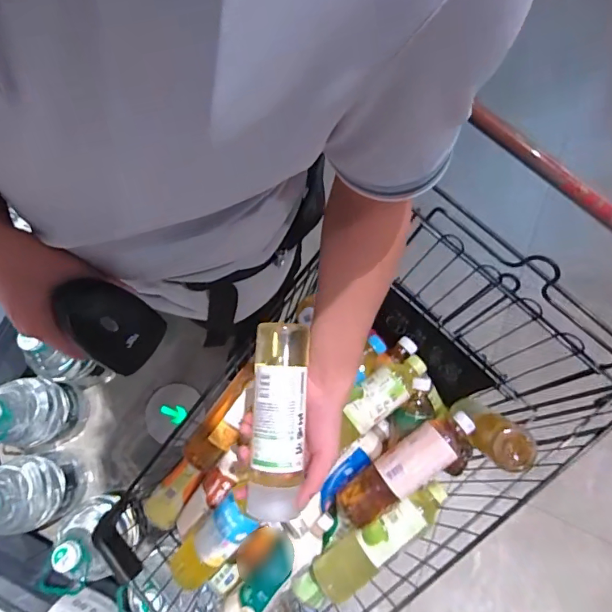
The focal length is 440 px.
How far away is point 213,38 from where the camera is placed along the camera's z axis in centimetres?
16.4

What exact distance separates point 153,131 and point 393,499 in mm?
611

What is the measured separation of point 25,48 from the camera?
0.592 ft

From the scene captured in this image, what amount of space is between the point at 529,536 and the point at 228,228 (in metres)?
1.40

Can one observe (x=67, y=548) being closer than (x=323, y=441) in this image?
No

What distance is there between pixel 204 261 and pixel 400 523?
48.4 centimetres

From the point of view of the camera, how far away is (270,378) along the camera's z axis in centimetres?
46.6

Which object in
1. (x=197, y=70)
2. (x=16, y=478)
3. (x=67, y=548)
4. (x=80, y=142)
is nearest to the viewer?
(x=197, y=70)

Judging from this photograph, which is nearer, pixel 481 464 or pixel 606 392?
pixel 606 392

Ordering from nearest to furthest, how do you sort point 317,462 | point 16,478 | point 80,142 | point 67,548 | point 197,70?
point 197,70
point 80,142
point 317,462
point 67,548
point 16,478

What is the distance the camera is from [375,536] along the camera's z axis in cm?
65.5

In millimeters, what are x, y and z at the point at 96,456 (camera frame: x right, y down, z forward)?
(-649, 461, 1346)

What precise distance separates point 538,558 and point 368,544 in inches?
37.50

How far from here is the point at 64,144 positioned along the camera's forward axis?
242 millimetres

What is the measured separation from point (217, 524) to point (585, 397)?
0.56 meters

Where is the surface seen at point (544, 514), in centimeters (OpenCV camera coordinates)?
(68.3, 59.8, 135.8)

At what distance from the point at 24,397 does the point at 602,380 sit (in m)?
1.21

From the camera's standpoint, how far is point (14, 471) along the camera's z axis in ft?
3.52

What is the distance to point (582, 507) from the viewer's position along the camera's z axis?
4.481 feet

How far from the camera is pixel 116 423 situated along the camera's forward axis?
4.474 ft

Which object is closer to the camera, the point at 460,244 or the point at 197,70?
the point at 197,70

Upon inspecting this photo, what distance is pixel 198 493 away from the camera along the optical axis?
2.321ft

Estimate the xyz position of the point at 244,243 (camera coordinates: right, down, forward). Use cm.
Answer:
(-5.7, -5.7, 39.5)
